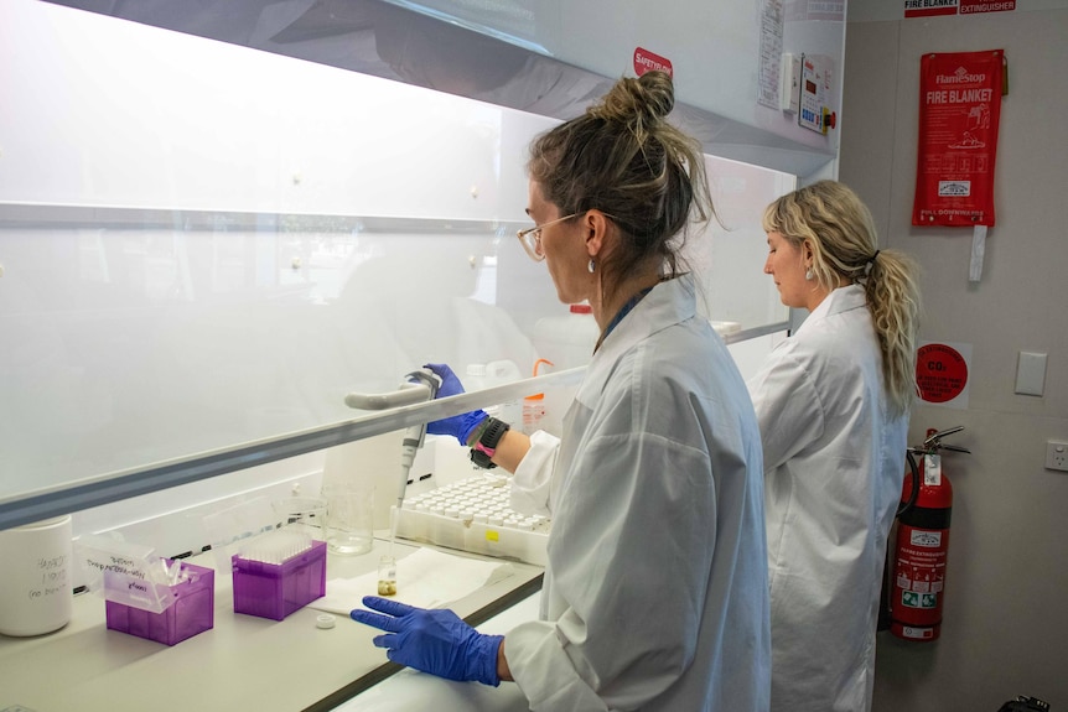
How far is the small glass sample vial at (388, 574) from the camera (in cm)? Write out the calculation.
Opposite edges: (386, 556), (386, 596)
Real span ≈ 6.8 cm
Span in the image = 596 - 556 = 40 px
Focal length ≈ 910 px
Depth = focal length × real span / span in the image = 910 × 6.8 / 40 = 154.7 cm
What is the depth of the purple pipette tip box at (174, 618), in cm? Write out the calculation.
Opposite edges: (105, 625), (214, 577)
Real span ≈ 16.9 cm
Span in the image = √((214 - 105)² + (625 - 577)²) = 119 px
Depth = focal length × real span / span in the image = 910 × 16.9 / 119 = 129.2 cm
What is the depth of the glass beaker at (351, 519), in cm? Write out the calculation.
Opposite edges: (345, 483), (352, 555)
Real span ≈ 13.8 cm
Span in the image = √((352 - 345)² + (555 - 483)²) = 72 px
Depth = focal length × real span / span in the image = 910 × 13.8 / 72 = 174.4 cm
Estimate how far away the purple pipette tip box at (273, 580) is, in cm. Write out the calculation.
Opposite edges: (232, 580), (326, 580)
Real span ≈ 14.3 cm
Span in the image = 326 - 232 = 94 px
Depth = focal length × real span / span in the image = 910 × 14.3 / 94 = 138.4 cm
